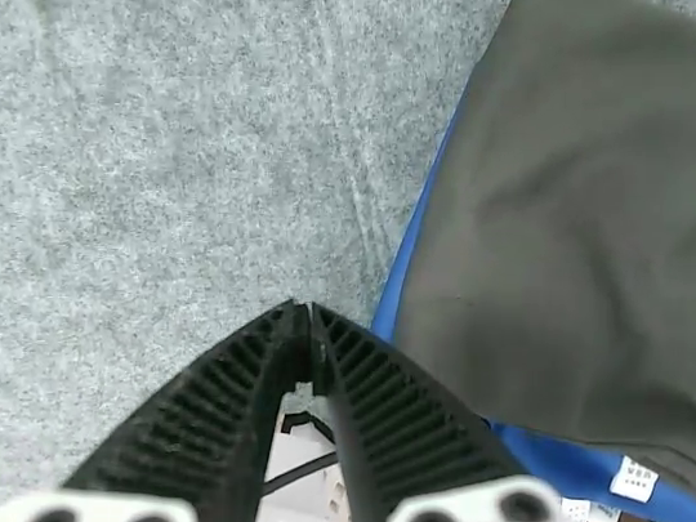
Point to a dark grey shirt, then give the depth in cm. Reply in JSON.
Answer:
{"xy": [589, 223], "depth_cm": 19.0}

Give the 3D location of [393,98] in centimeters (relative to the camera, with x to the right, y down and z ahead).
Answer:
(1.8, -6.3, 22.3)

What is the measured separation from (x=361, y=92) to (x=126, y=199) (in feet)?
0.337

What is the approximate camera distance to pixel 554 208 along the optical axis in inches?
7.49

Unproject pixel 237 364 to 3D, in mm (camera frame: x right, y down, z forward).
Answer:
(-21, 19, 111)

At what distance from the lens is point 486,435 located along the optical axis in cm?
9.4

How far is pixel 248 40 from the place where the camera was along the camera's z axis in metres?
0.217

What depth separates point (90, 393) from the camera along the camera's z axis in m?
0.259

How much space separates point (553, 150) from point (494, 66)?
3.4cm

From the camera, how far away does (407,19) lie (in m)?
0.215

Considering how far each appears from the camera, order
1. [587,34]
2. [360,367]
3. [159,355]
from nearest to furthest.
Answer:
[360,367] → [587,34] → [159,355]

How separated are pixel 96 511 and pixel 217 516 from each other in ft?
0.050

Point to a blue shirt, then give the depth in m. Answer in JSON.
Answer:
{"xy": [563, 455], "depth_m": 0.222}

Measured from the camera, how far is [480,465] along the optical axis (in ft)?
0.290

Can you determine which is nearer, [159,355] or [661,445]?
[661,445]

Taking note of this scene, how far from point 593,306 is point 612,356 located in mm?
18

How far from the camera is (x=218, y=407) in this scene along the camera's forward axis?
0.325 ft

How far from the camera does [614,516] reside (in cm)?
24.0

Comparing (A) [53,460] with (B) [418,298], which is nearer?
(B) [418,298]
